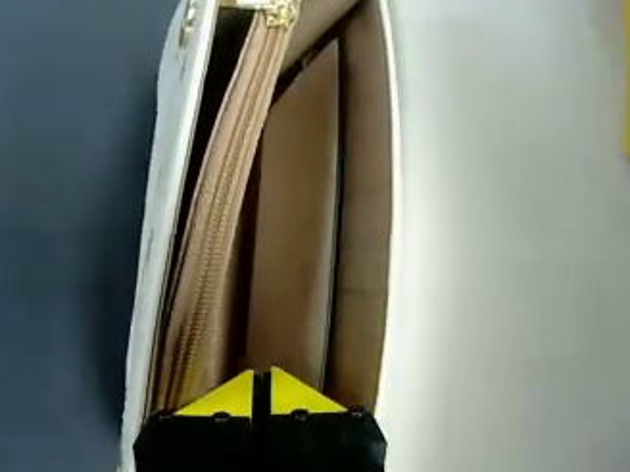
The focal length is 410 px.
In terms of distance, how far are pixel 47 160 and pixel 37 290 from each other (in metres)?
0.06

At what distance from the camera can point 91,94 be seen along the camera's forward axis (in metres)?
0.18

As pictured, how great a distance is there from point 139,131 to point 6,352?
131 mm

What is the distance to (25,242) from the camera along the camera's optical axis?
0.506ft

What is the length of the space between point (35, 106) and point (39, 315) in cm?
10.5

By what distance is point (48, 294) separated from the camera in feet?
0.52

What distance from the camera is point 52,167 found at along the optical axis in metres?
0.17

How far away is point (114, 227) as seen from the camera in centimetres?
18.1

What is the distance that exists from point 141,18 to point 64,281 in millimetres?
156

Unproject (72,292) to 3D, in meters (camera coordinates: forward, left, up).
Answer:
(0.165, 0.112, -0.028)

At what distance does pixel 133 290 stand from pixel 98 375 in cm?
4.6

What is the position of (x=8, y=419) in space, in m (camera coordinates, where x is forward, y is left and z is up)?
(0.137, 0.139, -0.090)

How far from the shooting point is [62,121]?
16.9cm

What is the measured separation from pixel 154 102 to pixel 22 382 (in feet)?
0.53

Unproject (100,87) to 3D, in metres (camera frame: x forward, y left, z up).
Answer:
(0.183, 0.111, 0.079)

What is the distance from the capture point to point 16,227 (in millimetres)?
152

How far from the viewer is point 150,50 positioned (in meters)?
0.20

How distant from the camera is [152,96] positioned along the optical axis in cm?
19.9
